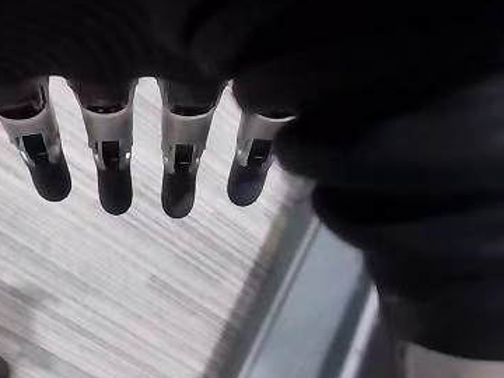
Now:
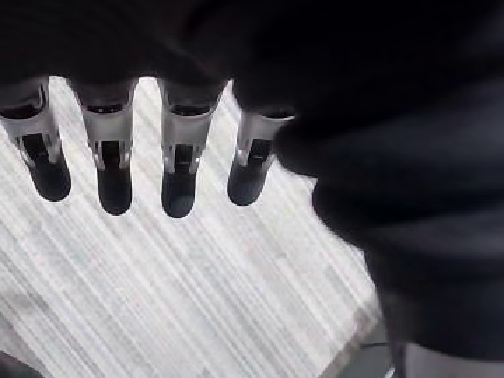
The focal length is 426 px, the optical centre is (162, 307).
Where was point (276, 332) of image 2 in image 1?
[208, 217]
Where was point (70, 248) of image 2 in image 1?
out of view
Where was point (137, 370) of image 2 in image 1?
[86, 296]
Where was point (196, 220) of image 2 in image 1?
hidden
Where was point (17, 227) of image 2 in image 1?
out of view
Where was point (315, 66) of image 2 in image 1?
on the gripper
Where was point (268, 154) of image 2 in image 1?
on the gripper
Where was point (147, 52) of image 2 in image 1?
on the gripper
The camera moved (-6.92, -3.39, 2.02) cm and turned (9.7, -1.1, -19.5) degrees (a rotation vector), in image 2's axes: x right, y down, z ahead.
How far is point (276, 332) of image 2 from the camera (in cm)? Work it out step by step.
Same point in image 1: (208, 217)
Lens distortion: small
Without the rotation = (208, 217) rotated by (-9.7, 1.1, 19.5) degrees = (230, 310)
Disparity in x = 230 - 276 = -46 px
Pixels from centre = 230 - 162 = 68 px
Depth = (focal length * move right - pixels from centre * move ahead) / disparity = (426 * (-6.92) - 68 * 2.02) / (-46) = (-2947.92 - 137.36) / (-46) = -3085.28 / (-46) = 67.1 cm
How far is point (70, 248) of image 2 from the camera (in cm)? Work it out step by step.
Same point in image 1: out of view, so can't triangulate
Estimated depth ~ 57.5 cm
